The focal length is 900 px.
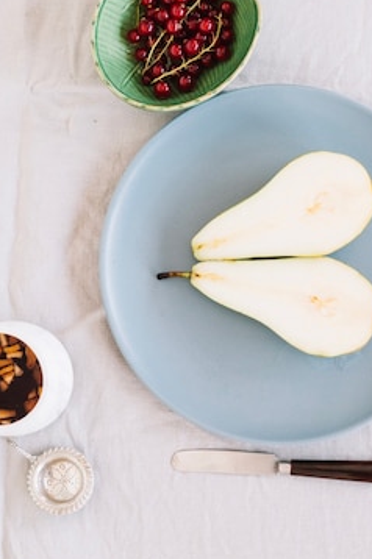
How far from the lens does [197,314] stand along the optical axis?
0.59 metres

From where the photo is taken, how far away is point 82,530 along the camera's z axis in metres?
0.59

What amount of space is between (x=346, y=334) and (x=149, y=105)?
0.62 ft

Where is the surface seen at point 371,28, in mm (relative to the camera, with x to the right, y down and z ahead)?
(124, -168, 598)

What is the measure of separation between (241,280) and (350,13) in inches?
7.9

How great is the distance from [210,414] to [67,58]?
0.26m

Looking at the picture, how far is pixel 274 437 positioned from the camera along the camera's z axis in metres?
0.57

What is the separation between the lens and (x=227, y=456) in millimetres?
577

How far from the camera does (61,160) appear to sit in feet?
2.01

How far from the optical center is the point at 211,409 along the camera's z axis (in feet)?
1.89

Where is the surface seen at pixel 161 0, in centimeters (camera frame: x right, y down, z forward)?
(-2, -18, 57)

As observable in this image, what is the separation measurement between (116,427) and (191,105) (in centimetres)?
21

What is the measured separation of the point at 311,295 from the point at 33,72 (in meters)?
0.25

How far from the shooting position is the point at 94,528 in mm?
594

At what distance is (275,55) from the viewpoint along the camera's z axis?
605mm

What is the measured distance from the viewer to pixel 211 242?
0.56m

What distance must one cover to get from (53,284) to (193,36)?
0.19 meters

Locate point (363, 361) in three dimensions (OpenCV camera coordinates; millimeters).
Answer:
(112, 52, 568)
